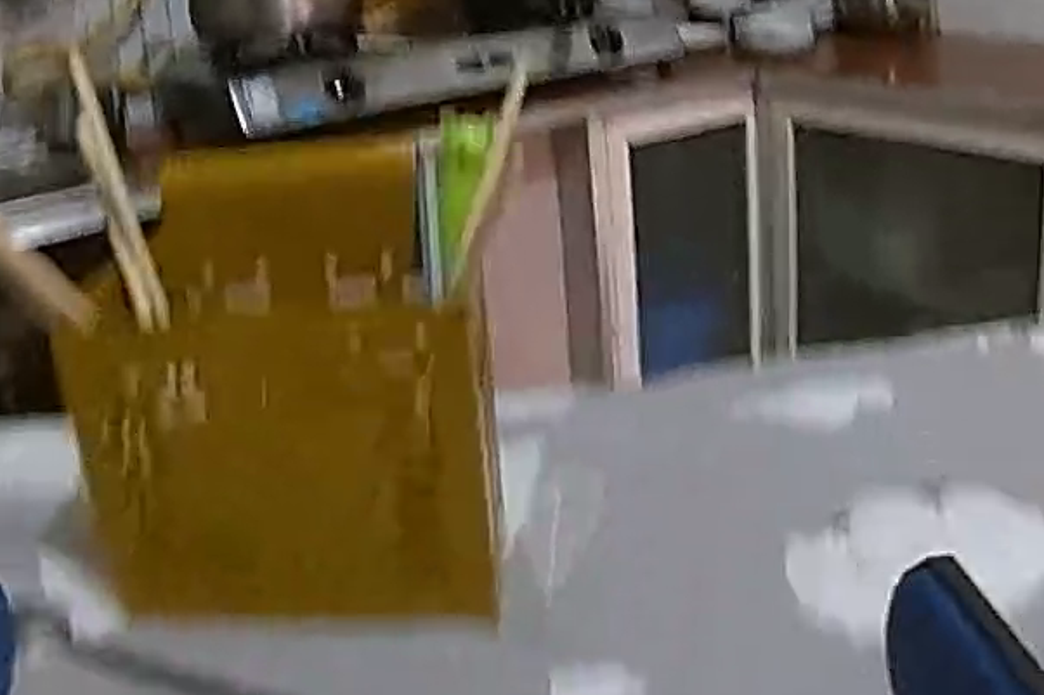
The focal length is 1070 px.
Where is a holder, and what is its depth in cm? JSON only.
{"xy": [295, 460], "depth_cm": 36.8}
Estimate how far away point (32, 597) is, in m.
0.407
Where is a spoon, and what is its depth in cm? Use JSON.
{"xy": [182, 676], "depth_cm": 35.8}
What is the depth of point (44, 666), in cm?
36.2
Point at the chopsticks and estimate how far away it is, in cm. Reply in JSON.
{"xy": [117, 207], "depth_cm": 42.3}
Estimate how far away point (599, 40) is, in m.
1.511
